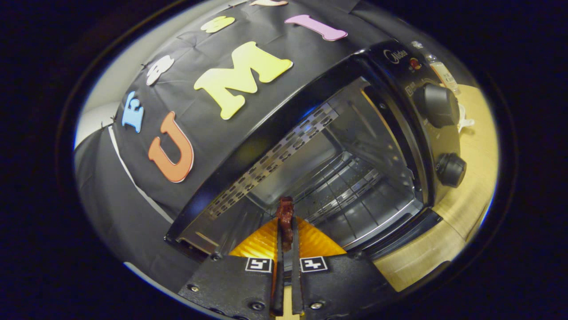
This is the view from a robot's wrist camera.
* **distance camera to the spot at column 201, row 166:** 51 cm
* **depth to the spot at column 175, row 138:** 49 cm
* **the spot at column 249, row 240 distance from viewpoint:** 9 cm
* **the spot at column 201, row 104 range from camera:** 46 cm
